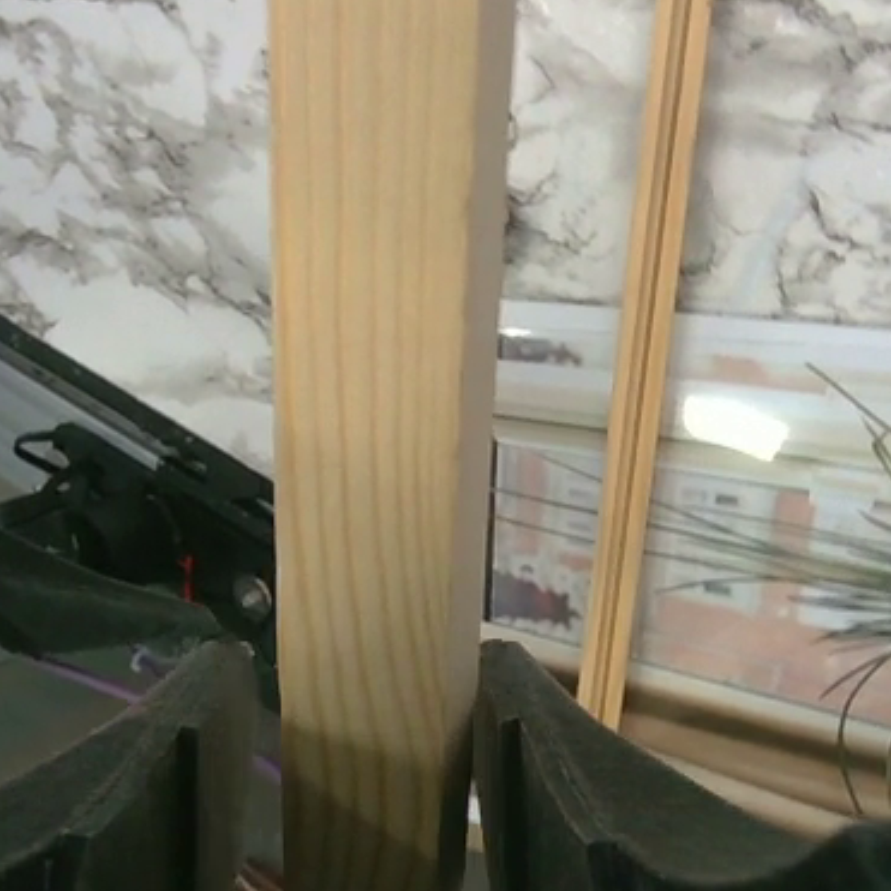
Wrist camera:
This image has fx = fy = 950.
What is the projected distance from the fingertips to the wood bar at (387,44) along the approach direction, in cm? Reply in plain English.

1.0cm from the fingertips.

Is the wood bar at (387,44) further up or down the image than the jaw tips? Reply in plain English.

The wood bar at (387,44) is further up in the image.

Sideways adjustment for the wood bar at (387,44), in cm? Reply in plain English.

From here, 0.5cm right.

